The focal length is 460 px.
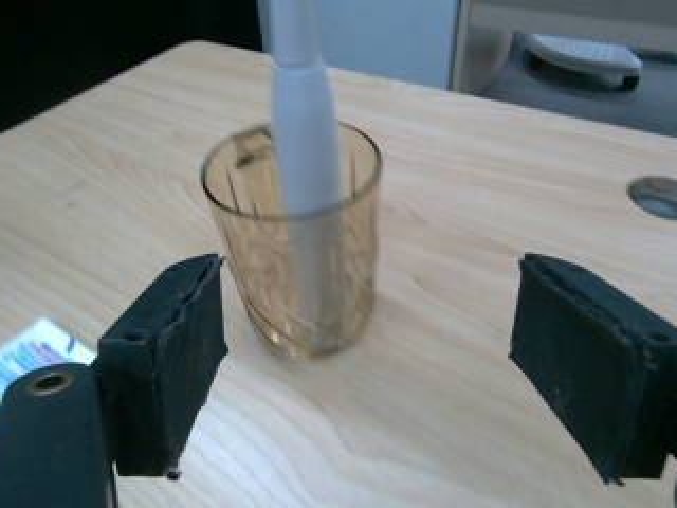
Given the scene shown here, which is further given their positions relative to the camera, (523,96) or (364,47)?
(523,96)

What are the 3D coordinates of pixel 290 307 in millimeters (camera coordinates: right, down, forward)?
(-22, 25, 215)

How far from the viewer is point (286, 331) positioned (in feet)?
0.756

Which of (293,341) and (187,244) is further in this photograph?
(187,244)

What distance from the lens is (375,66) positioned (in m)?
1.469

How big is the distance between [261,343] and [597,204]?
24.6 cm

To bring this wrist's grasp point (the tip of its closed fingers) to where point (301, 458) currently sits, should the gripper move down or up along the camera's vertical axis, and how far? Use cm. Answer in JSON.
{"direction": "down", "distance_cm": 8.6}

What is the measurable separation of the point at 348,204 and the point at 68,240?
0.805 feet

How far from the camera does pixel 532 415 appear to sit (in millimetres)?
216

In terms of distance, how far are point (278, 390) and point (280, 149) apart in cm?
12.5

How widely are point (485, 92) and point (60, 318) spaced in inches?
62.80

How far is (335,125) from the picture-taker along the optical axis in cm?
16.9

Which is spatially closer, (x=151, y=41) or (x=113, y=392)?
(x=113, y=392)

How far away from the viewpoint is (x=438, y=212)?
32.3cm

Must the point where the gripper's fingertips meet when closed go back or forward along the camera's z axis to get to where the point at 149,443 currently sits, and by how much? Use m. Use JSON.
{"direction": "back", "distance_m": 0.043}

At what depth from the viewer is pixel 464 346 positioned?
245 mm

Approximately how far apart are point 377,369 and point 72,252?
0.226m

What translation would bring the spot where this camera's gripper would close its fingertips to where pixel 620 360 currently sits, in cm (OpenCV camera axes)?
(3.6, 1.0, -4.2)

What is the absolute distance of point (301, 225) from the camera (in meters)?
0.174

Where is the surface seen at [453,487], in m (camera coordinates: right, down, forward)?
(0.049, 0.100, 0.196)

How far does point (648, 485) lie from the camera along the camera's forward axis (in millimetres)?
193

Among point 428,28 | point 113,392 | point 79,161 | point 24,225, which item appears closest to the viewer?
point 113,392

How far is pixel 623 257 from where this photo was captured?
11.17 inches

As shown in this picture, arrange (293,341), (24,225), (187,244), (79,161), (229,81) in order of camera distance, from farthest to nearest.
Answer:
1. (229,81)
2. (79,161)
3. (24,225)
4. (187,244)
5. (293,341)

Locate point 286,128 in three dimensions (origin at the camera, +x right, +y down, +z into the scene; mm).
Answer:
(-18, -44, 162)

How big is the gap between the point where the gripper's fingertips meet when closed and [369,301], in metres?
0.133

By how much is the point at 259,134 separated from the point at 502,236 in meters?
0.170
